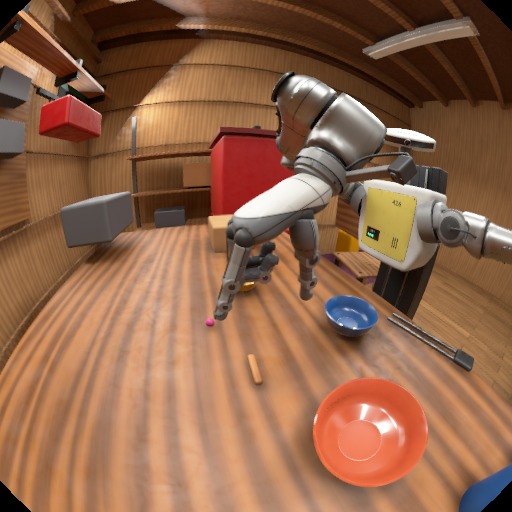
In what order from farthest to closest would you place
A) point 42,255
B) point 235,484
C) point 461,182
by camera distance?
point 461,182 > point 42,255 > point 235,484

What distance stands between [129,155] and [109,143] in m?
0.302

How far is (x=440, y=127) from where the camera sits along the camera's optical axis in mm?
2023

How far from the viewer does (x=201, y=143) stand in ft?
6.314

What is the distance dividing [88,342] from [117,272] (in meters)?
0.333

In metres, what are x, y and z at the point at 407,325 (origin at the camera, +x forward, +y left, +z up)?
(0.366, -0.351, -0.161)

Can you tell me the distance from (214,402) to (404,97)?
4592 mm

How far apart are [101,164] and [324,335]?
8.194ft

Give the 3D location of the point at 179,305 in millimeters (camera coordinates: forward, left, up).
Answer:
(448, 179, -116)

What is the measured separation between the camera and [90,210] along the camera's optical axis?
0.541 meters

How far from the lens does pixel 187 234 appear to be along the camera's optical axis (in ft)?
3.200

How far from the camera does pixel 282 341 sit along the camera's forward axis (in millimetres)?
356

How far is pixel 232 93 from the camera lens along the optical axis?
5.841ft

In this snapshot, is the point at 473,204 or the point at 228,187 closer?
the point at 228,187

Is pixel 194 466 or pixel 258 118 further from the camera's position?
pixel 258 118

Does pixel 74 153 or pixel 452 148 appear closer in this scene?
pixel 74 153

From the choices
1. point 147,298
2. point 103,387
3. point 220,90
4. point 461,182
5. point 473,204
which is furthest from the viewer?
point 461,182

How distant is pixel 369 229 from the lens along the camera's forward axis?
66.8 cm

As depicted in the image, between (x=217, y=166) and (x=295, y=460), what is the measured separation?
4.956 feet

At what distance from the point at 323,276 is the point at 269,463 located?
0.516 m

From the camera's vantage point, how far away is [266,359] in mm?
316

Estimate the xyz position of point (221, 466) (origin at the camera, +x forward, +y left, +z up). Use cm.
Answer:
(14.5, 4.0, -24.4)

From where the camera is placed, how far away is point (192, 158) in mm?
1960
